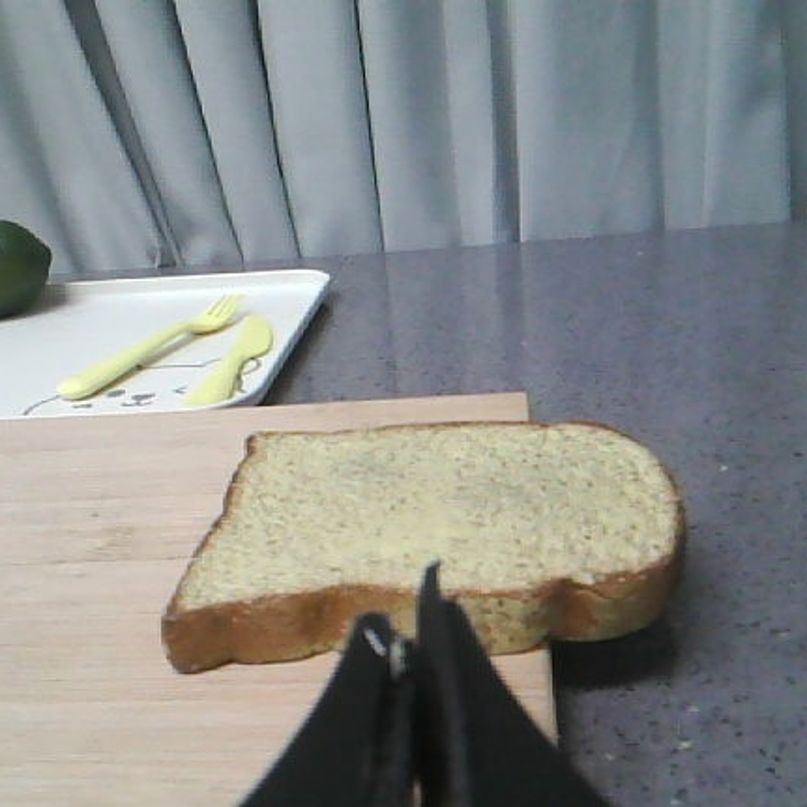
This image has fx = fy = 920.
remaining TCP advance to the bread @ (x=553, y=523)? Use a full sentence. The forward distance from the fingertips along the gripper's pointing direction to the bread @ (x=553, y=523) is 0.138 m.
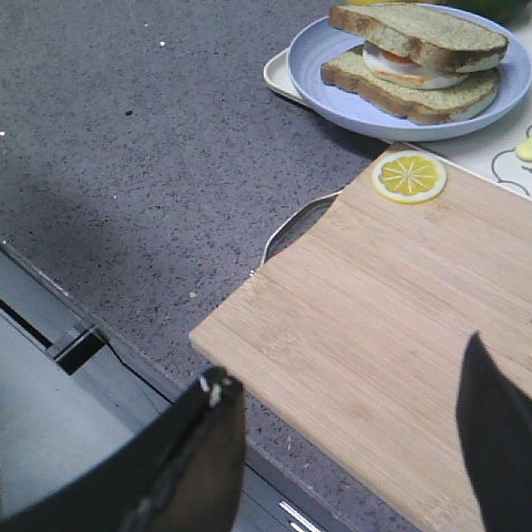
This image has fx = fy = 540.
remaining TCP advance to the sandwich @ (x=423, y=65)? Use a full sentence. The forward distance from the fingertips along the gripper's pointing direction to the sandwich @ (x=423, y=65) is 0.382 m.
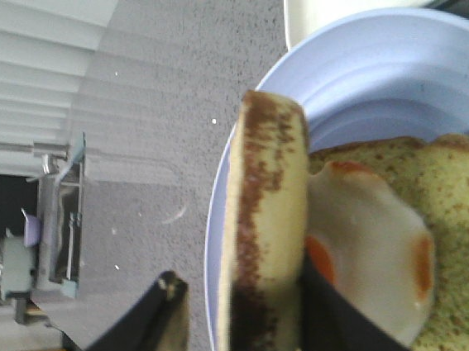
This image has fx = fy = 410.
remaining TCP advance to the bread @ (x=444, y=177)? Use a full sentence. The forward distance from the fingertips along the gripper's pointing direction to the bread @ (x=444, y=177) is 0.032 m.
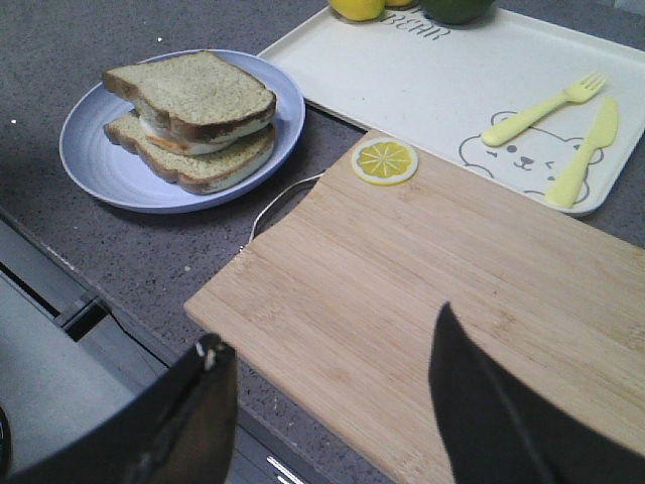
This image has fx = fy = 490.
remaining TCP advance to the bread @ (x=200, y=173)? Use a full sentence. The forward distance from the fingertips along the gripper's pointing direction to the bread @ (x=200, y=173) is 0.319 m.
